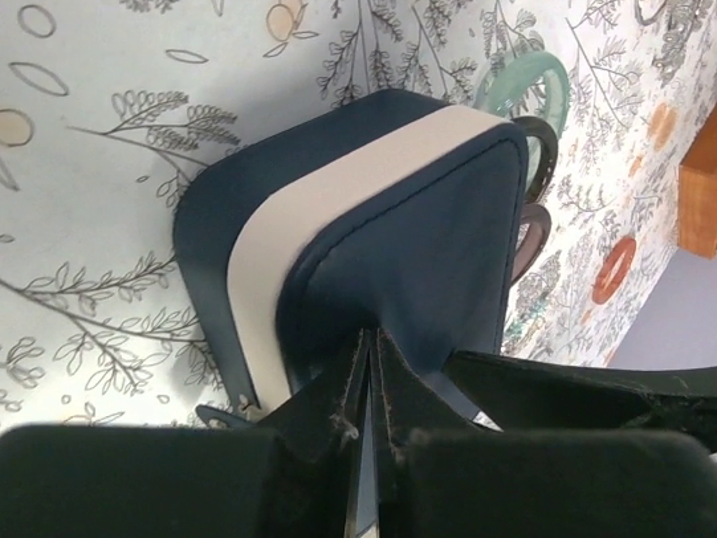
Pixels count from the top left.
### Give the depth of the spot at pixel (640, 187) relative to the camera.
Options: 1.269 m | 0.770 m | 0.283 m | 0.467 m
0.467 m

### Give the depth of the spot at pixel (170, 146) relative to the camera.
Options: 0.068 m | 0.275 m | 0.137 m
0.137 m

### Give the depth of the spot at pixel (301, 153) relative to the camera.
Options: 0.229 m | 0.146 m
0.146 m

